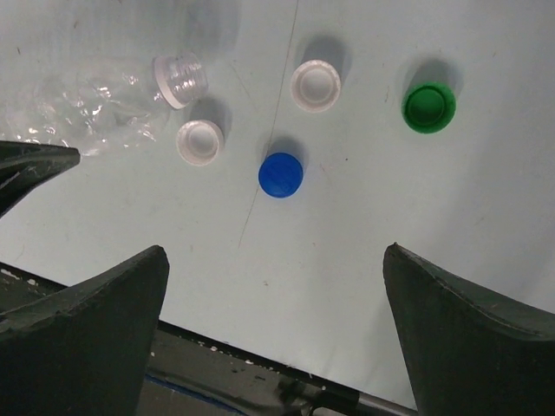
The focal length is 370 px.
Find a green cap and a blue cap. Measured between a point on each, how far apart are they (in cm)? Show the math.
Green cap: at (429, 104), depth ≈ 22.8 cm
Blue cap: at (281, 169), depth ≈ 25.2 cm
Gap in the image plane ≈ 9.8 cm
Depth gap = 25.2 − 22.8 = 2.4 cm
Straight-line distance = √(gap in the image plane² + depth gap²) = √(9.8² + 2.4²) = 10.1 cm
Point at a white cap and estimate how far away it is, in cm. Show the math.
Location: (316, 81)
Edges: (316, 60), (316, 112)
Apparent size = 112 − 60 = 52 px
True size ≈ 3.1 cm
Depth = focal length × true size ÷ apparent size = 370 × 3.1 ÷ 52 = 22.1 cm
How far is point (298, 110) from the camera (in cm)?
24.8
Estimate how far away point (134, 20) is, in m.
0.248
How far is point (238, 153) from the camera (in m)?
0.265
